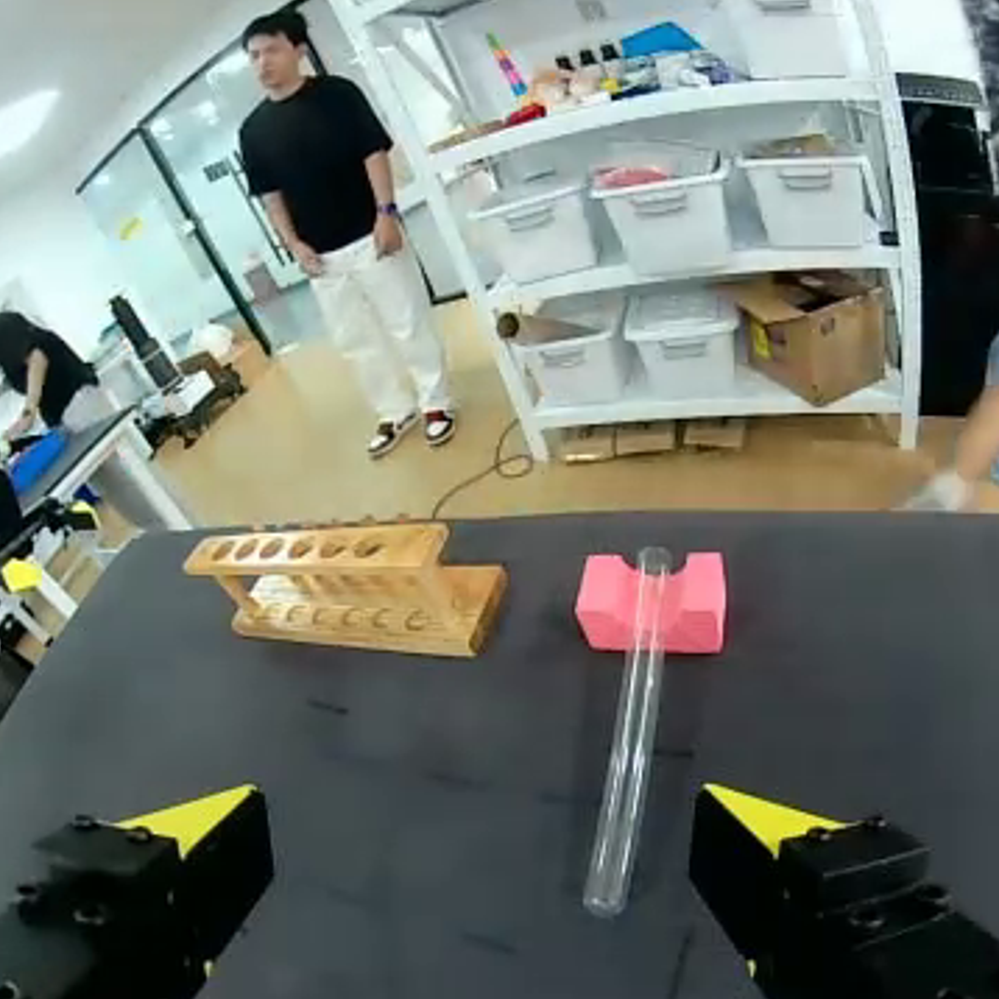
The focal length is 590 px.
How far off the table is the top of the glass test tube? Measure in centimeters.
approx. 3.4 centimetres
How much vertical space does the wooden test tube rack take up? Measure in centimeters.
approx. 8.5 centimetres
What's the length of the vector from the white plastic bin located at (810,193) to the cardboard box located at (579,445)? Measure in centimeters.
approx. 103.9 centimetres
